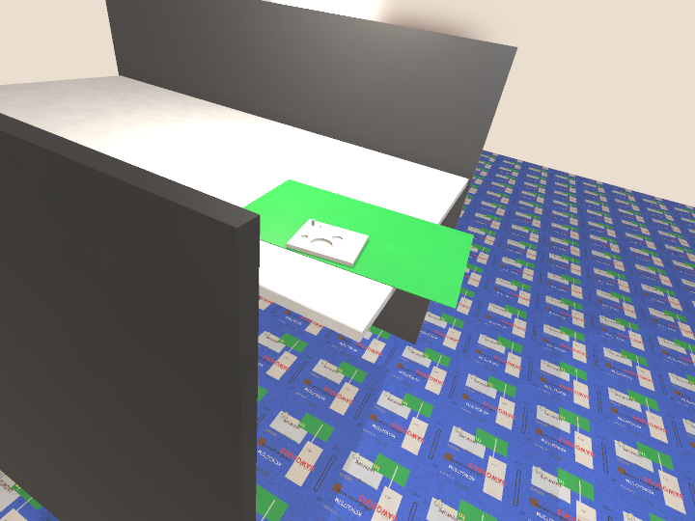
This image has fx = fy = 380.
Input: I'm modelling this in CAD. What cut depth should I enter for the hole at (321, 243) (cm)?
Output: 0.7
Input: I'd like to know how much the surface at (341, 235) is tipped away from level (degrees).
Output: 5
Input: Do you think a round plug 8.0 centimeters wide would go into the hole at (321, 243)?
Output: No
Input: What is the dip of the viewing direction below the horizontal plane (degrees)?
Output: 34
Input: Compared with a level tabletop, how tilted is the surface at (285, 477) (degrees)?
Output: 0
